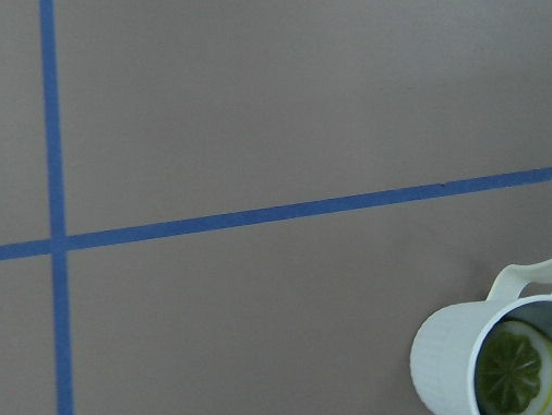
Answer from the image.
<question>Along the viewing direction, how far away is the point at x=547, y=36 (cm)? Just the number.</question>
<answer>39.4</answer>
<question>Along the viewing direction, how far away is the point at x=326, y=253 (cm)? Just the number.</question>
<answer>35.0</answer>
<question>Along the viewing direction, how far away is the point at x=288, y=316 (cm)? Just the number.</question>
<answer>34.0</answer>
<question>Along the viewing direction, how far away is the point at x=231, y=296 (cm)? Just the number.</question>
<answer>34.0</answer>
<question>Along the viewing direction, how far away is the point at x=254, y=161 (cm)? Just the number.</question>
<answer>35.9</answer>
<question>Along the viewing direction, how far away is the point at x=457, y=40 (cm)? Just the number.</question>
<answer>38.8</answer>
